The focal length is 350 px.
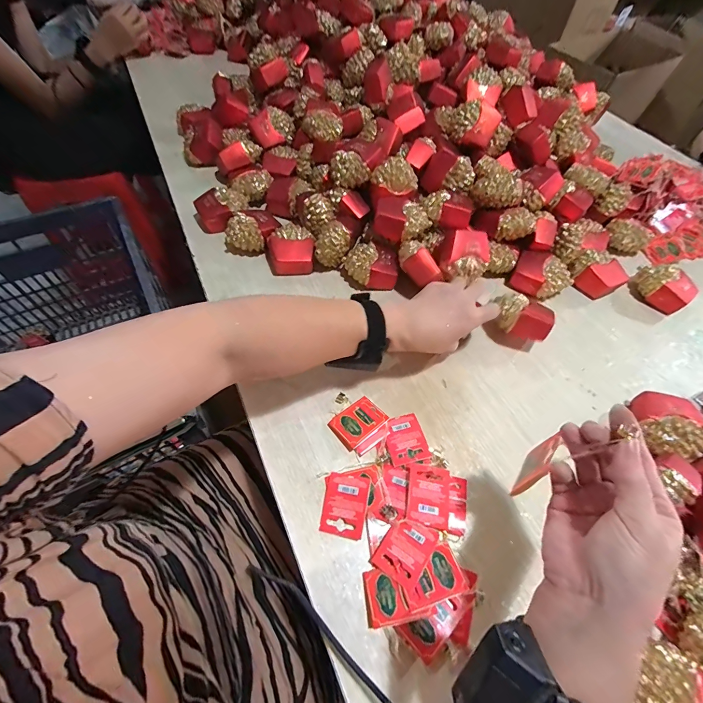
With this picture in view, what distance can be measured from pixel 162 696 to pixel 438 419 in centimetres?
34.0

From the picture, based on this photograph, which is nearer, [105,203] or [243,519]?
[243,519]

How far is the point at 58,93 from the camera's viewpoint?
0.882 m

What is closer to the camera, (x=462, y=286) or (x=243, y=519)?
(x=462, y=286)

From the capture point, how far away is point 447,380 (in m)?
0.469

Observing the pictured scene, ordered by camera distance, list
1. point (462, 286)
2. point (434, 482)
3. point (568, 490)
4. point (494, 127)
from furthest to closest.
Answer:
point (494, 127)
point (462, 286)
point (434, 482)
point (568, 490)

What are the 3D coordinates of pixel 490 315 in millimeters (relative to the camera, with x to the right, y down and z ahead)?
(171, -45, 428)

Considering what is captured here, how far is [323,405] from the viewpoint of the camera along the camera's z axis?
436mm

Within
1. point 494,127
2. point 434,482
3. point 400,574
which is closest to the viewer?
point 400,574

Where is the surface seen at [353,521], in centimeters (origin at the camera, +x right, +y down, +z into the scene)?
(0.2, 17.6, 36.1)

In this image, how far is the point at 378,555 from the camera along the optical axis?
345 mm

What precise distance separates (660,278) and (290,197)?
61.0cm

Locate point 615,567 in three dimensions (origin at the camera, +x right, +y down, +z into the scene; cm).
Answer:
(16.0, 13.1, 21.1)

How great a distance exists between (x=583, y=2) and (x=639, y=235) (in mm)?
1679

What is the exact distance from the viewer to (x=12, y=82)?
91.4cm

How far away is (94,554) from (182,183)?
0.673 meters

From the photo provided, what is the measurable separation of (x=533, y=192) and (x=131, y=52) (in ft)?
3.512

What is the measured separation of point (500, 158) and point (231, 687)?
0.872m

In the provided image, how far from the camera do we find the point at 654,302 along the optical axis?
56.0 centimetres

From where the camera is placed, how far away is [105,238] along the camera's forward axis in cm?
114.5

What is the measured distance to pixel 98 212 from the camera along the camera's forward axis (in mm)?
1072

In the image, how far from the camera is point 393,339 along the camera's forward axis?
37.8 cm

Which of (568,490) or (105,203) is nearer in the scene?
(568,490)
